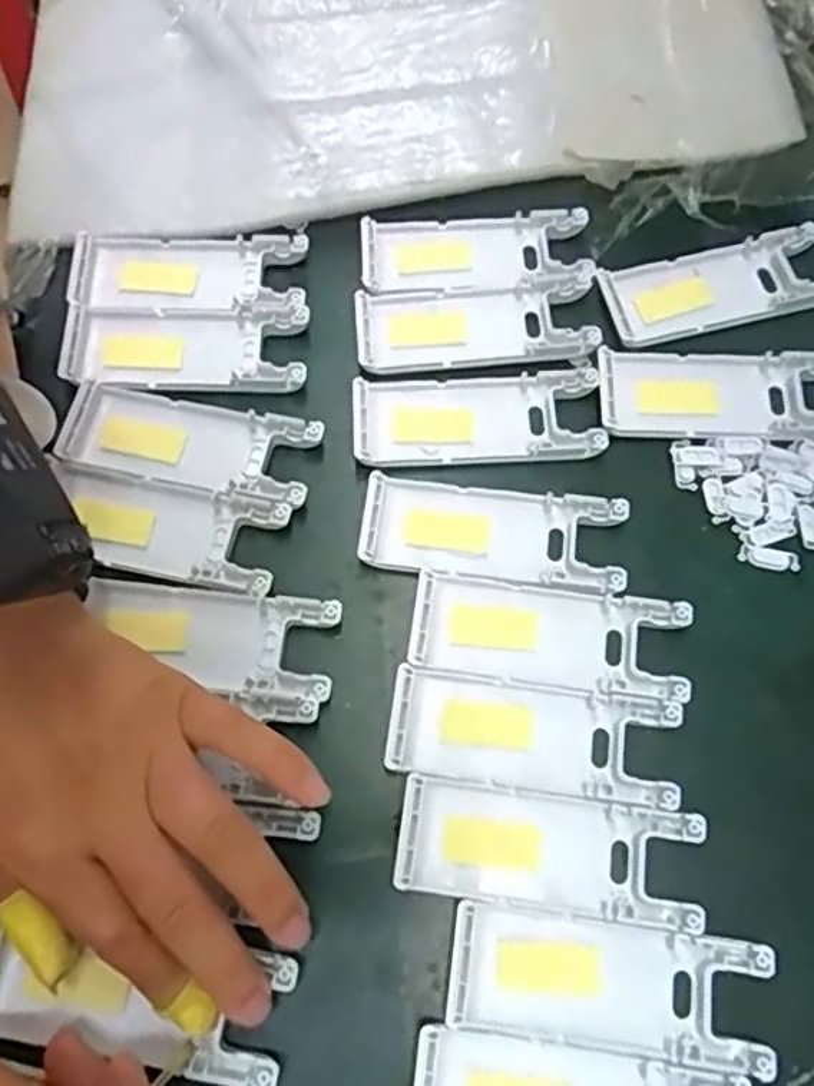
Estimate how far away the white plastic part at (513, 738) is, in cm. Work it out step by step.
Endpoints: (385, 747), (680, 790)
Actual size ~ 11.1 cm
Apparent size = sqrt((680 - 385)**2 + (790 - 747)**2) = 298 px
Focal length ~ 810 px
Distance from the camera = focal length * actual size / apparent size = 810 * 11.1 / 298 = 30.2 cm
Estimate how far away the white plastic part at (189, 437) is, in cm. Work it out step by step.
Endpoints: (73, 404), (319, 445)
Actual size ~ 10.5 cm
Apparent size = sqrt((319 - 73)**2 + (445 - 404)**2) = 249 px
Distance from the camera = focal length * actual size / apparent size = 810 * 10.5 / 249 = 34.2 cm
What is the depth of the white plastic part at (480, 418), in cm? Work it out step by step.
Endpoints: (353, 446), (607, 433)
Actual size ~ 10.9 cm
Apparent size = sqrt((607 - 353)**2 + (446 - 433)**2) = 254 px
Distance from the camera = focal length * actual size / apparent size = 810 * 10.9 / 254 = 34.8 cm
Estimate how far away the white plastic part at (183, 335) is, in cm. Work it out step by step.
Endpoints: (63, 331), (304, 331)
Actual size ~ 10.7 cm
Apparent size = 304 - 63 = 241 px
Distance from the camera = focal length * actual size / apparent size = 810 * 10.7 / 241 = 36.0 cm
